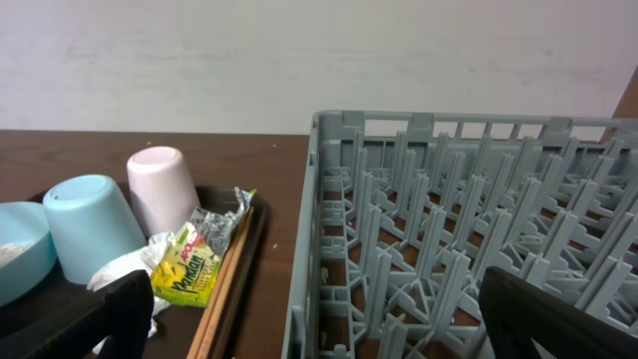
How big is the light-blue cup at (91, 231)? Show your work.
Real span: about 8.4 cm
Edges: (65, 180), (107, 262)
Span in the image = sqrt((107 - 65)^2 + (262 - 180)^2) = 92 px
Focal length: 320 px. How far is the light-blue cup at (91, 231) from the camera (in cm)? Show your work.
Depth = focal length * real span / span in the image = 320 * 8.4 / 92 = 29.2 cm
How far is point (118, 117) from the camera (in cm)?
60.3
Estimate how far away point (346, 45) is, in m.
0.54
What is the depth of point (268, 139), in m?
0.60
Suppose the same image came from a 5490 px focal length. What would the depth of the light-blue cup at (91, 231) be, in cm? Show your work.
Depth = focal length * real span / span in the image = 5490 * 8.4 / 92 = 501.3 cm
